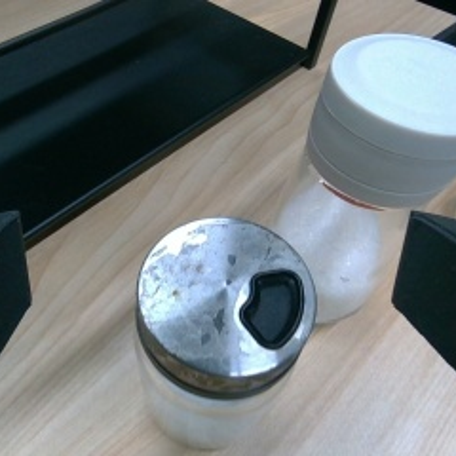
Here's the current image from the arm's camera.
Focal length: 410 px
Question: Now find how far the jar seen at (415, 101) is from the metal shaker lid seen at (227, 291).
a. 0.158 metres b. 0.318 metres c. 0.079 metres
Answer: c. 0.079 metres

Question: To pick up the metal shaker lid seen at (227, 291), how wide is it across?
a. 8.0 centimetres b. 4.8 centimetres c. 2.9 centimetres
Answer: b. 4.8 centimetres

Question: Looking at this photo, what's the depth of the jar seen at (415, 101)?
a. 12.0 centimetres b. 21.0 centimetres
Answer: a. 12.0 centimetres

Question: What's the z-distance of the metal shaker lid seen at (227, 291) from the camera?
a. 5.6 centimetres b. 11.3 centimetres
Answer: b. 11.3 centimetres

